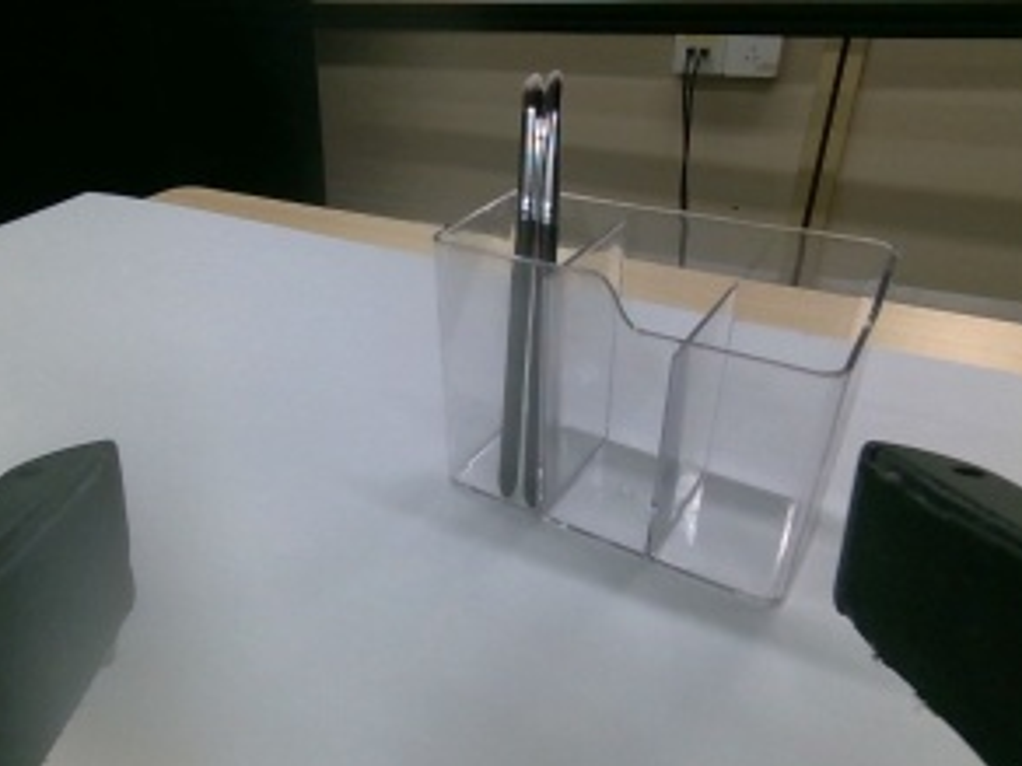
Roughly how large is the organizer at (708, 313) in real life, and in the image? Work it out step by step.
Actual size: about 12.5 cm
Opposite edges: (439, 302), (837, 426)
Apparent size = sqrt((837 - 439)^2 + (426 - 302)^2) = 417 px
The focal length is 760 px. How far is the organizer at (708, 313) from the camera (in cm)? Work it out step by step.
Distance from the camera = focal length * actual size / apparent size = 760 * 12.5 / 417 = 22.8 cm
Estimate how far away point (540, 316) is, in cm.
23.4
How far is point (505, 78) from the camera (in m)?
1.488
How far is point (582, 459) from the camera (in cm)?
25.4
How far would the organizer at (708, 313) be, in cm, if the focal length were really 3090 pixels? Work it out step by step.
Distance from the camera = focal length * actual size / apparent size = 3090 * 12.5 / 417 = 92.6 cm
